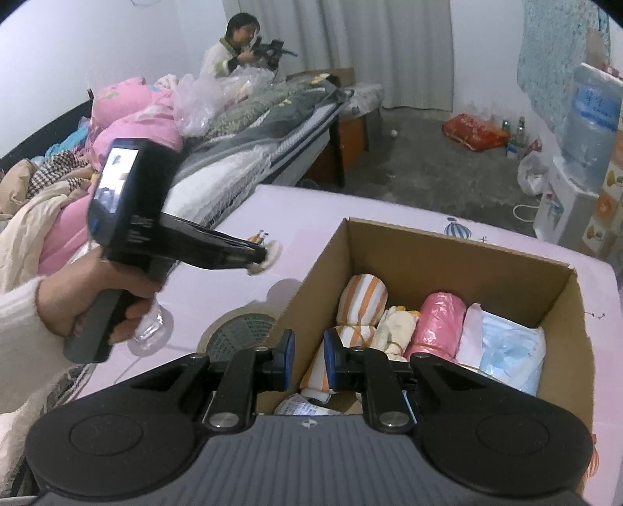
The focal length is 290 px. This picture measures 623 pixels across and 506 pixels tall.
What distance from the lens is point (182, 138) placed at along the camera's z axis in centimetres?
66.9

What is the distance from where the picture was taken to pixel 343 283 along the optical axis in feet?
0.919

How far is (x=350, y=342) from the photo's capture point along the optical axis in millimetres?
240

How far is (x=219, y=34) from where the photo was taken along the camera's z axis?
2085 mm

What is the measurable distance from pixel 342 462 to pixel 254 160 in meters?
0.629

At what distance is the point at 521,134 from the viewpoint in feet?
4.907

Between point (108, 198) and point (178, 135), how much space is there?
2.050 ft

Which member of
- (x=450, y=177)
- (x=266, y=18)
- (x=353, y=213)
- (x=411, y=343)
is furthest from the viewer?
(x=266, y=18)

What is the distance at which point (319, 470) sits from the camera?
4.1cm

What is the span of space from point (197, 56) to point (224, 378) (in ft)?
10.881

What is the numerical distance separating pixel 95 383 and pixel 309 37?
3.060 m

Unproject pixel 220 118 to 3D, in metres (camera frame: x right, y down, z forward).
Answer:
(-0.237, -0.391, 0.681)

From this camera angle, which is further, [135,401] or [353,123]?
[353,123]

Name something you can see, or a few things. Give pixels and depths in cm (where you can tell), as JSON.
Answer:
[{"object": "orange-striped cloth roll", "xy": [361, 300], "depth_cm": 26.5}, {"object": "pink roll", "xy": [439, 326], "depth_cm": 23.8}, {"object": "blue-white packet", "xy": [510, 350], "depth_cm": 19.9}, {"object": "round mesh-topped roll", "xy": [237, 334]}, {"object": "bed", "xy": [249, 117], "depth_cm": 67.5}, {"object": "cardboard box", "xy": [447, 264], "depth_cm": 24.1}]

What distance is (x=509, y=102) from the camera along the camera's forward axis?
66.40 inches

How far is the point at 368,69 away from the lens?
2219mm

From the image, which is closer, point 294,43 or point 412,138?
point 412,138

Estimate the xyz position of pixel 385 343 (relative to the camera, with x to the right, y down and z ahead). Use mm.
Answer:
(62, 64, 225)
